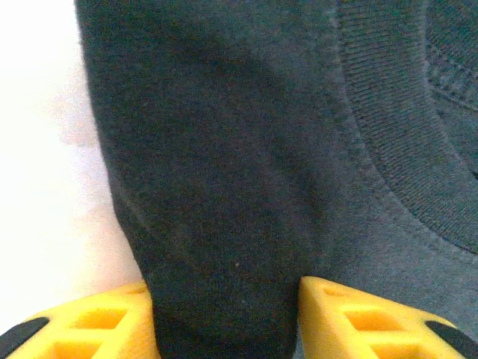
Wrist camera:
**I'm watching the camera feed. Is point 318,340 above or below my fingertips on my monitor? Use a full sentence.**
Point 318,340 appears below the fingertips in the picture.

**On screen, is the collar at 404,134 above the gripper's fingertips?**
Yes.

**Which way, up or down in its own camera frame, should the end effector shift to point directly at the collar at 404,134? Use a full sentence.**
In my own camera frame, to point at the collar at 404,134 I have to go up.

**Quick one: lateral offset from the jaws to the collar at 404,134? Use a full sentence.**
The arm's lateral step to align the jaws with the collar at 404,134 is 5.9 cm to the right.

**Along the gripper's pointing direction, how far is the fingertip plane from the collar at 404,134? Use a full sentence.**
The forward distance from the fingertips along the tool axis to the collar at 404,134 is 3.1 cm.

